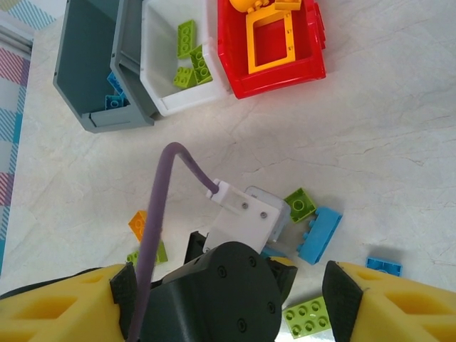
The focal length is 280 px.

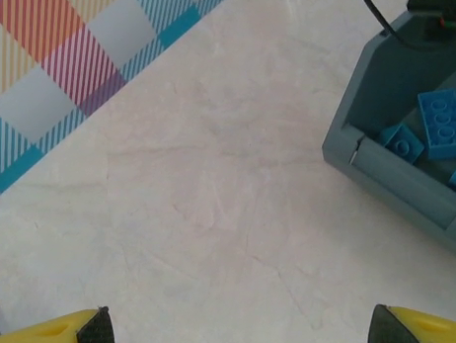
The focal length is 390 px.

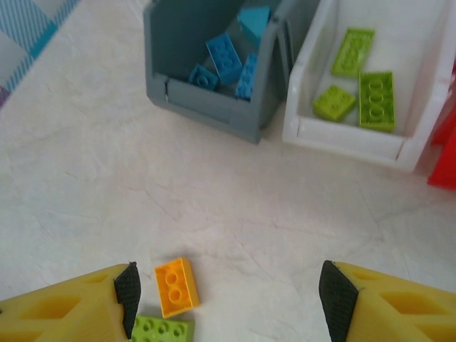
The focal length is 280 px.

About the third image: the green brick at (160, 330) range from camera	26.1 centimeters
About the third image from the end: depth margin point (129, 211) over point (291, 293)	15.1 centimeters
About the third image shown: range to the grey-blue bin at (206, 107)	30.1 centimeters
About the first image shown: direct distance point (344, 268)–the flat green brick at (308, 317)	26.7 centimeters
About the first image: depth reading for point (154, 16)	44.9 centimeters
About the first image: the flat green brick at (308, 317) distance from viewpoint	30.7 centimeters
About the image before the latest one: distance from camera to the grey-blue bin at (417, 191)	28.2 centimeters
